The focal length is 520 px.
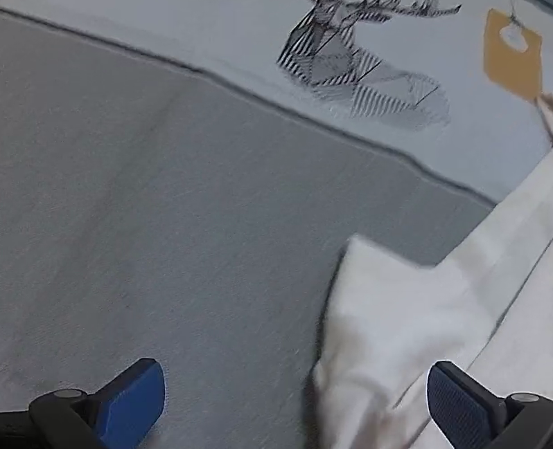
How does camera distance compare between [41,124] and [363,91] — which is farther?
[363,91]

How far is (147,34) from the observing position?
1.132 feet

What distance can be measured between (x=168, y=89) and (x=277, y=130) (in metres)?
0.07

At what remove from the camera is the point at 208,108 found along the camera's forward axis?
1.044 feet

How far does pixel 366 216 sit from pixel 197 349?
0.408 feet

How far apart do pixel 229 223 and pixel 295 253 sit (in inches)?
1.53

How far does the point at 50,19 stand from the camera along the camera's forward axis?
338mm

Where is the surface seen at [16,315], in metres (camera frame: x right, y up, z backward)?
(-0.128, -0.043, -0.230)

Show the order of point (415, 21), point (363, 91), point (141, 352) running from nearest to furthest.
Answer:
1. point (141, 352)
2. point (363, 91)
3. point (415, 21)

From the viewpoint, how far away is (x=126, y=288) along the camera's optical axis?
0.817 feet

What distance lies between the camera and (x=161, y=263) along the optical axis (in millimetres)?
259

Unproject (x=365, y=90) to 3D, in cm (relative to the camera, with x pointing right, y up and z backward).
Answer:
(6.2, 9.5, -35.5)

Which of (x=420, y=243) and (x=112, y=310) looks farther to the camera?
(x=420, y=243)

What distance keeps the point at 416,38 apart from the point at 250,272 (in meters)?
0.26

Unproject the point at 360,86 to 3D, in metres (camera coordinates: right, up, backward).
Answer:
(0.058, 0.098, -0.356)

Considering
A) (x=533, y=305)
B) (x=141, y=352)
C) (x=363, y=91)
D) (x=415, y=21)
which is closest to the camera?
(x=141, y=352)

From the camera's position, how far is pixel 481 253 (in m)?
0.30

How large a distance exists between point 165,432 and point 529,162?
0.31 meters

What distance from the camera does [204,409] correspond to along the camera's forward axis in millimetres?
225

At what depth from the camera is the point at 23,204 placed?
0.26 meters

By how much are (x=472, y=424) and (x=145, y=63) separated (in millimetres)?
300

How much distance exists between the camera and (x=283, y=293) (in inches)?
10.36

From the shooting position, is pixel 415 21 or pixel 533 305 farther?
pixel 415 21
